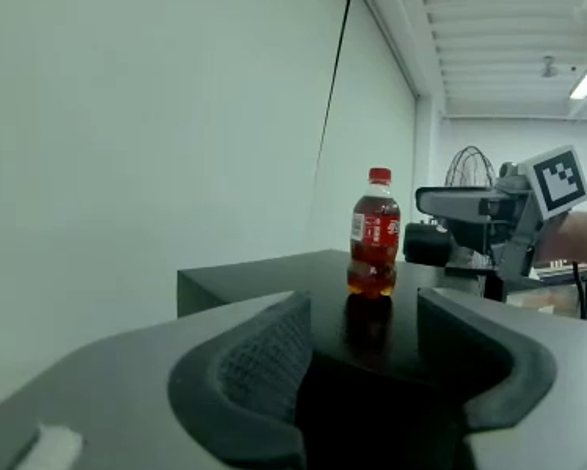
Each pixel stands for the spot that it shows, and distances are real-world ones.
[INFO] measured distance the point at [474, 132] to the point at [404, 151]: 6 ft
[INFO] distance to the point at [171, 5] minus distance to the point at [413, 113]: -6 ft
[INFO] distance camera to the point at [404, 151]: 7 ft
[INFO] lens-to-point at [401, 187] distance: 7 ft
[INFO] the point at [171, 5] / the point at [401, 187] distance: 7 ft
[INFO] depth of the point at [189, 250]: 2 ft
